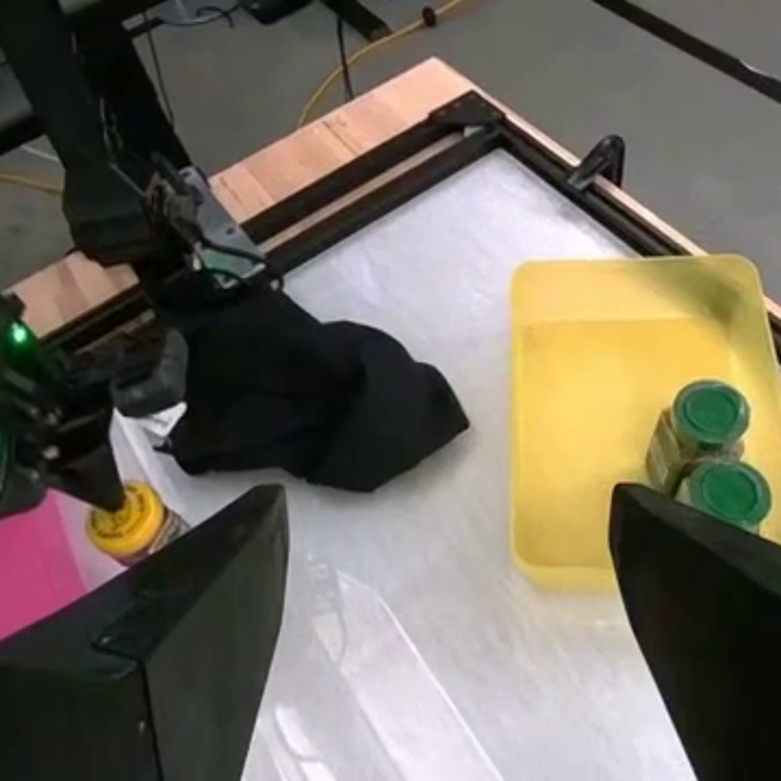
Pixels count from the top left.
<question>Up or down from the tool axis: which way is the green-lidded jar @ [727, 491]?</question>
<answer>down</answer>
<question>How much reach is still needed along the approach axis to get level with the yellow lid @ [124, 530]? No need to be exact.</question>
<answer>290 millimeters</answer>
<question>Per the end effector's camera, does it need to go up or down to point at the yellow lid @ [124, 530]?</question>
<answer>down</answer>
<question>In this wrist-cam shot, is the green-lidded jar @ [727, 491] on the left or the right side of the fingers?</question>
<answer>right</answer>
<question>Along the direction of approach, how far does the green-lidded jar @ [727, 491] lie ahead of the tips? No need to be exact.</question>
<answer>257 millimeters</answer>
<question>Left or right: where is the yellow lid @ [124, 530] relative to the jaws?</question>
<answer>left</answer>
